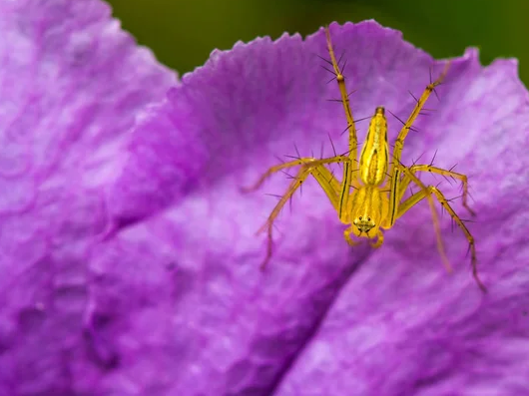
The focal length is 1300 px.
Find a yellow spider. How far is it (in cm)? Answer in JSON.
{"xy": [372, 179], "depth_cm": 9.5}
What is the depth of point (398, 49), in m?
0.07
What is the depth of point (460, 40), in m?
0.10
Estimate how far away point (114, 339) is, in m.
0.07
